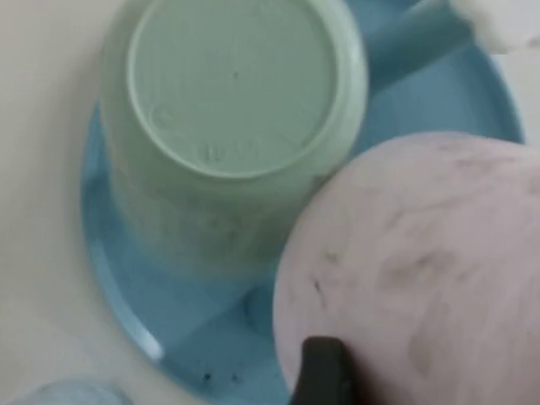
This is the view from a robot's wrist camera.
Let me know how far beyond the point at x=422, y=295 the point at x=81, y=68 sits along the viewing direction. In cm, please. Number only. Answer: 21.8
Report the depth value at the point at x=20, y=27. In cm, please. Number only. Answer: 31.6
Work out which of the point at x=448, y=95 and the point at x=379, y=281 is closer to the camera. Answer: point at x=379, y=281
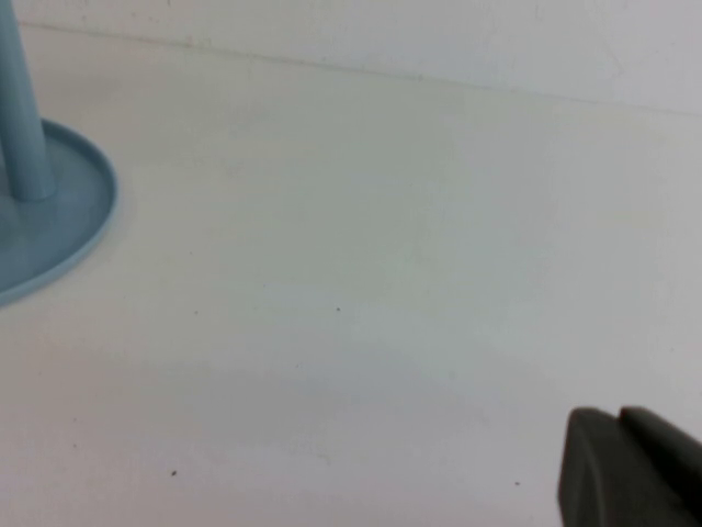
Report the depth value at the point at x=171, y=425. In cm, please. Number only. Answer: 28.6
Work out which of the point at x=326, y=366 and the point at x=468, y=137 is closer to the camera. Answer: point at x=326, y=366
